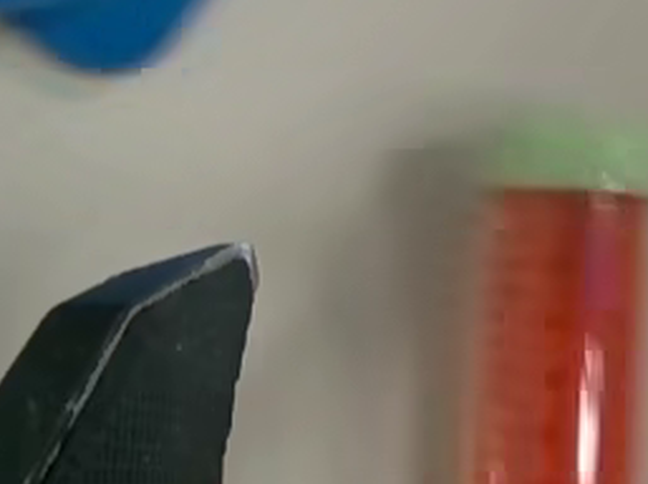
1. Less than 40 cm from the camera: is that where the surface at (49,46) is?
Yep
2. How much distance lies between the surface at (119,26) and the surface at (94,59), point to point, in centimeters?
0.8 cm
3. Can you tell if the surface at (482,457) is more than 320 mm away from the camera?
Nope
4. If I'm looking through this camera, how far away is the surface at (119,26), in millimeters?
197 mm
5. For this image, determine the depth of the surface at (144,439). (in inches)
3.1 in
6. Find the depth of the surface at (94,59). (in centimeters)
19.8 cm
